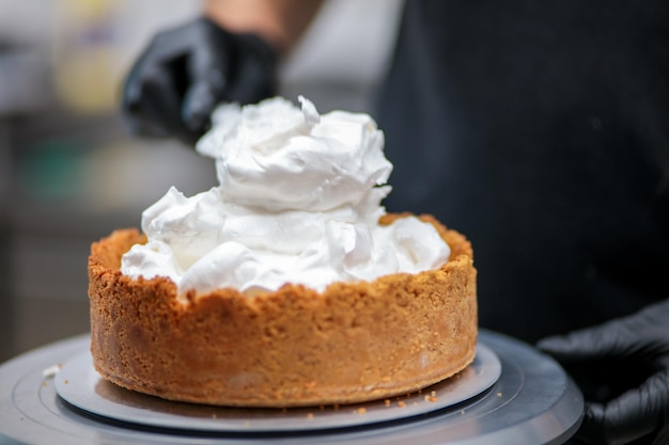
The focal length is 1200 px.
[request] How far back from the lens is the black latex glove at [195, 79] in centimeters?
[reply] 85.2 cm
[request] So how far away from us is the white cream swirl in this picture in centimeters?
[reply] 62.5 cm
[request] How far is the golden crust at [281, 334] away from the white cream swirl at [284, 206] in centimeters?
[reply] 8.6 cm
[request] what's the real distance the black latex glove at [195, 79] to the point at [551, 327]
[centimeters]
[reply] 31.3 cm
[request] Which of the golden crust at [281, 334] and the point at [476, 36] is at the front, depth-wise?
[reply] The golden crust at [281, 334]
